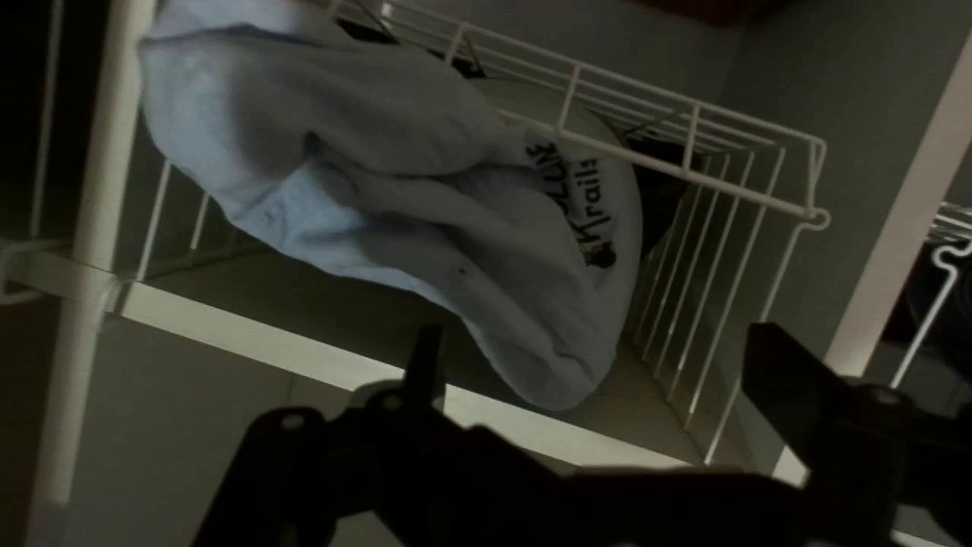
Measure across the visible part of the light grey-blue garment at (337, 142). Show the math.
True size: about 18.8 cm
Endpoints: (151, 31), (597, 298)
Size in the image = sqrt((597 - 151)^2 + (298 - 31)^2) = 520 px
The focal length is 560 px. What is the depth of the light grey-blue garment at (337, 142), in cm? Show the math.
Depth = focal length * true size / size in the image = 560 * 18.8 / 520 = 20.2 cm
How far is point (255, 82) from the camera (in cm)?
17.8
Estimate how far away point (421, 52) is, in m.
0.189
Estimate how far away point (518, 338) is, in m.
0.213
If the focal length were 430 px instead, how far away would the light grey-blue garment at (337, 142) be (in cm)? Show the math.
Depth = focal length * true size / size in the image = 430 * 18.8 / 520 = 15.5 cm
